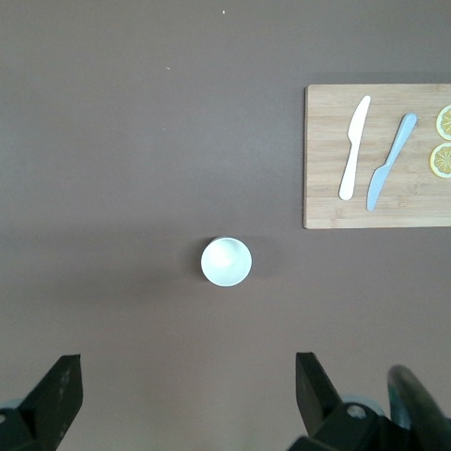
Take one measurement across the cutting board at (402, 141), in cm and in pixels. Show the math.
Physical span ≈ 24.0 cm
Edge pixels: (402, 85), (404, 227)
Apparent span = sqrt((404 - 402)^2 + (227 - 85)^2) = 142 px
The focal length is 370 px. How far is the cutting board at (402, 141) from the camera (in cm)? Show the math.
Distance from the camera = focal length * physical span / apparent span = 370 * 24.0 / 142 = 62.5 cm
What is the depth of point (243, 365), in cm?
66.6
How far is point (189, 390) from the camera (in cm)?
66.8
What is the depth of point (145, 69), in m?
0.60
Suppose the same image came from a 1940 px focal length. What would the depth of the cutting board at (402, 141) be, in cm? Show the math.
Distance from the camera = focal length * physical span / apparent span = 1940 * 24.0 / 142 = 327.9 cm
